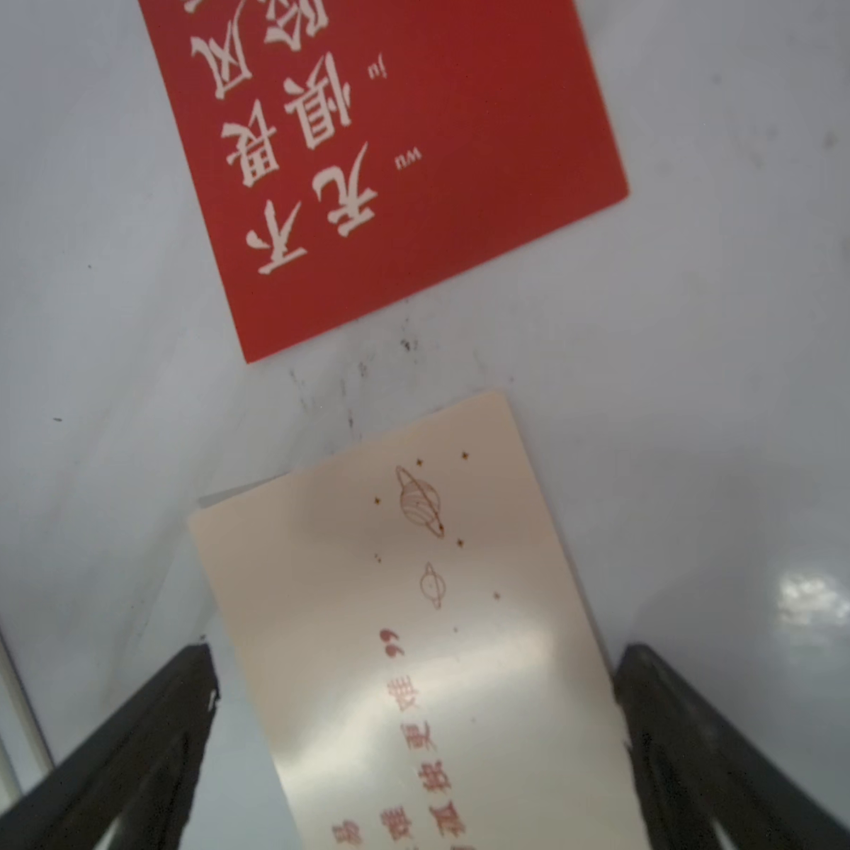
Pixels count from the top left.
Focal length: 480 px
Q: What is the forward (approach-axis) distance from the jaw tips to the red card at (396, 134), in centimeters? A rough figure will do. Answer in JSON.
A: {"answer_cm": 6}
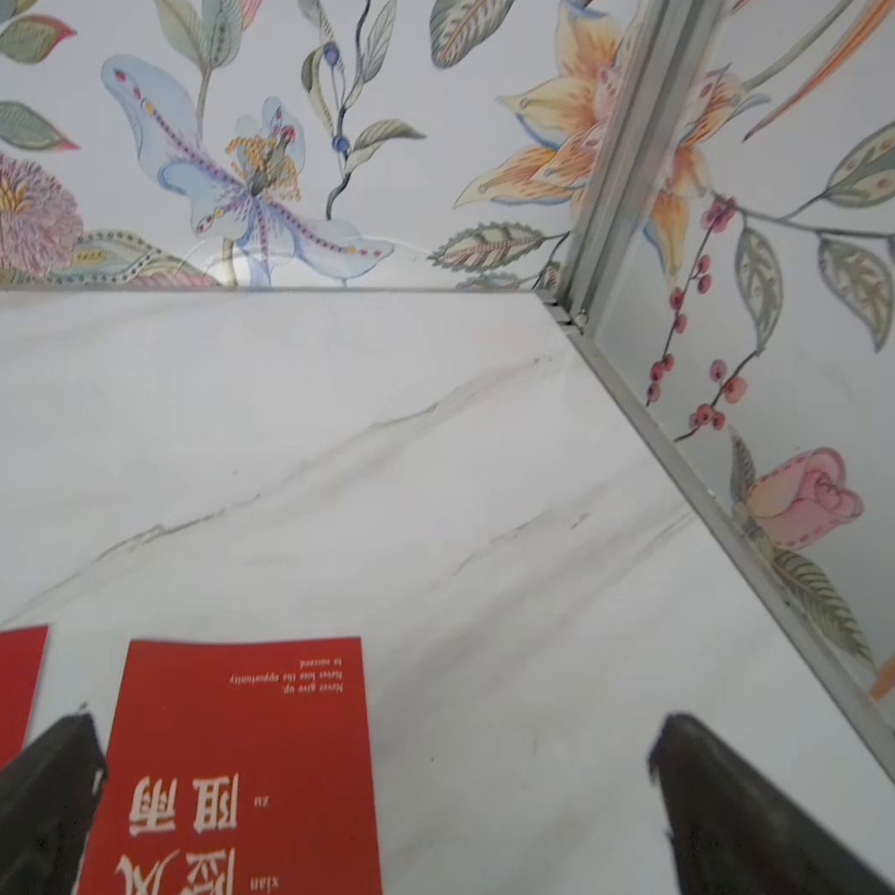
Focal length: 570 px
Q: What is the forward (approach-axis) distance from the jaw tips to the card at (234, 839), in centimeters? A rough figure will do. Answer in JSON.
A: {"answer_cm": 5}
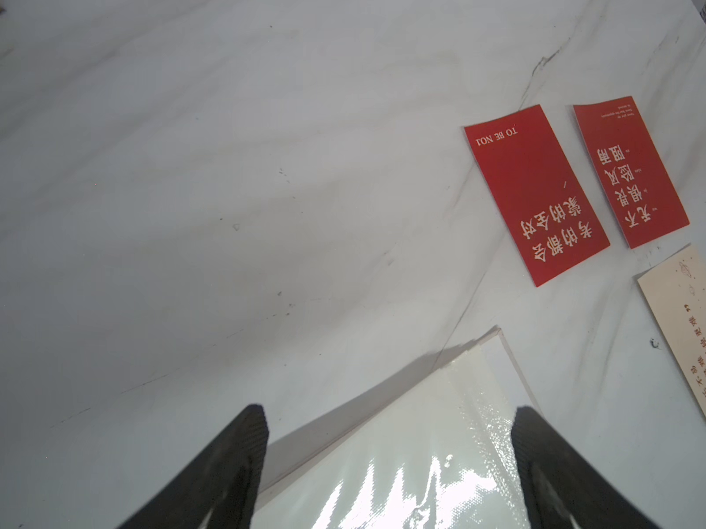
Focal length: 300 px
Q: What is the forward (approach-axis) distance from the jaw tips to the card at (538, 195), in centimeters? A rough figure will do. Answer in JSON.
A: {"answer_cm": 20}
